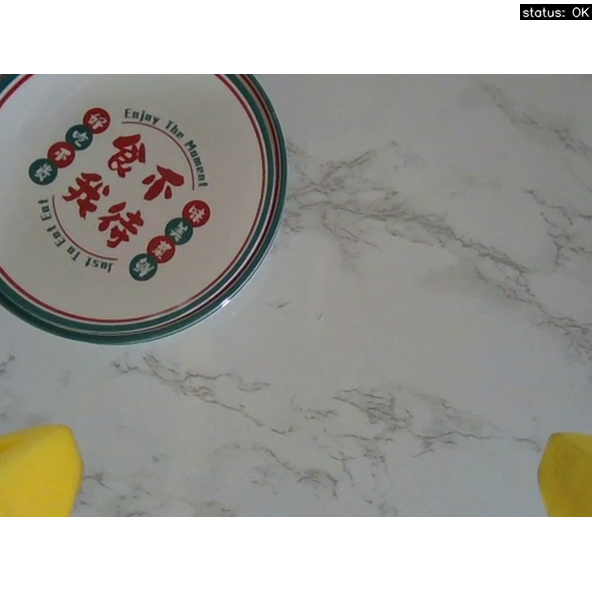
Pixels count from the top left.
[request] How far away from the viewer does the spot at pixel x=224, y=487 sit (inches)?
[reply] Roughly 10.8 inches
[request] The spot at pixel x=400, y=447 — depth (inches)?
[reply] Roughly 10.9 inches
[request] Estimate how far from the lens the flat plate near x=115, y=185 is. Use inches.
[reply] Roughly 10.9 inches
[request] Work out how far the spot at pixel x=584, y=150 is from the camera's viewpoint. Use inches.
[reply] Roughly 12.0 inches
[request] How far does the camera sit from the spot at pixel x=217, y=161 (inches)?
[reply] Roughly 10.8 inches
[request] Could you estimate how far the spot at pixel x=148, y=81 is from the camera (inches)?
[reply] Roughly 11.0 inches
